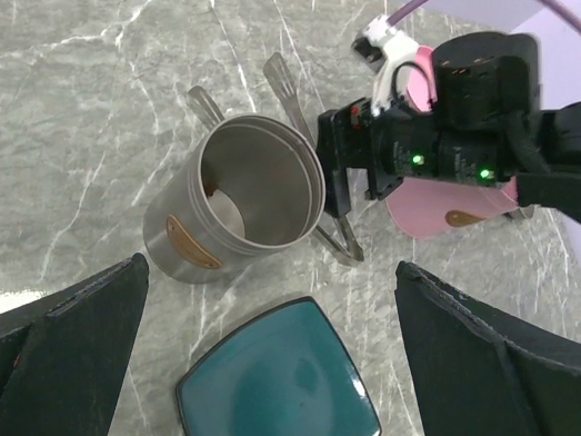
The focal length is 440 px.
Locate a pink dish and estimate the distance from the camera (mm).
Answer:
(428, 215), 553 mm

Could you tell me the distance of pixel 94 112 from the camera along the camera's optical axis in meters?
0.42

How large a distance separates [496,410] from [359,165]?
0.34 m

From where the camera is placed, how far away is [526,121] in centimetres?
31.3

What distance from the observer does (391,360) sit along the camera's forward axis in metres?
0.53

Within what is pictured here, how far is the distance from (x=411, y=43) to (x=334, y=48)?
272mm

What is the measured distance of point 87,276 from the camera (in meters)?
0.38

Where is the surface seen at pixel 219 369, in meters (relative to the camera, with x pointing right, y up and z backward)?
(-0.065, -0.138, -0.395)

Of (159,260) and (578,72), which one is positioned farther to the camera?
(578,72)

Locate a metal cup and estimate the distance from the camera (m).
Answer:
(239, 198), 0.443 m

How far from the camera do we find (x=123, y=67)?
453mm

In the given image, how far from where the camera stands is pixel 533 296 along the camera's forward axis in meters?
0.71

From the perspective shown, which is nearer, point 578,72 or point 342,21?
point 342,21

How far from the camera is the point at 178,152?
458mm

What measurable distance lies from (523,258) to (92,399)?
0.76 metres

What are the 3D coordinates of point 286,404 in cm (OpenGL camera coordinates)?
(-0.5, -18.2, -42.4)

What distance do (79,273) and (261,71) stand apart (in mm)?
324

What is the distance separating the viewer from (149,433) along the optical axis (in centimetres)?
37.0

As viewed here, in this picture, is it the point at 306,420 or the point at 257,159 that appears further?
the point at 306,420
